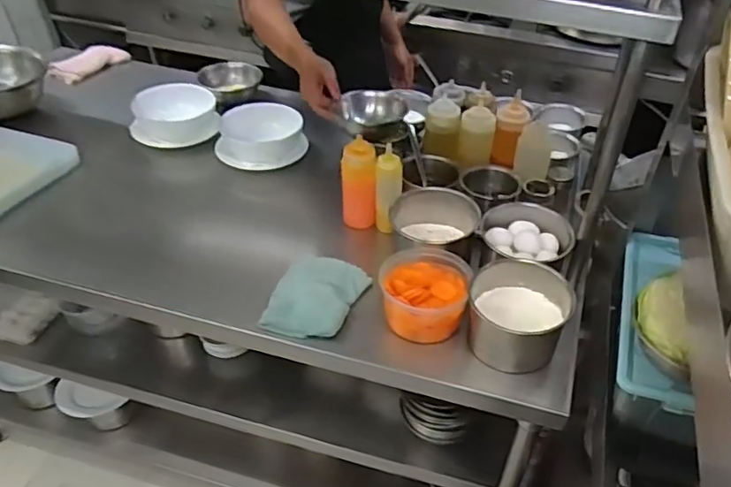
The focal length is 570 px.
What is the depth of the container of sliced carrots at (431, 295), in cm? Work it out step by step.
Edge pixels: (425, 246), (425, 344)
Actual span ≈ 15.9 cm
Span in pixels = 344 − 246 = 98 px
Distance = focal length × actual span ÷ span in pixels = 570 × 15.9 ÷ 98 = 92.5 cm
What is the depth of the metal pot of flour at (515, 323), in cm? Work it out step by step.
Edge pixels: (523, 260), (523, 374)
Actual span ≈ 17.9 cm
Span in pixels = 374 − 260 = 114 px
Distance = focal length × actual span ÷ span in pixels = 570 × 17.9 ÷ 114 = 89.5 cm
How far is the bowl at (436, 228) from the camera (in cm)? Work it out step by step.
Edge pixels: (393, 203), (476, 231)
Actual span ≈ 15.4 cm
Span in pixels = √((476 − 393)² + (231 − 203)²) = 88 px
Distance = focal length × actual span ÷ span in pixels = 570 × 15.4 ÷ 88 = 99.8 cm
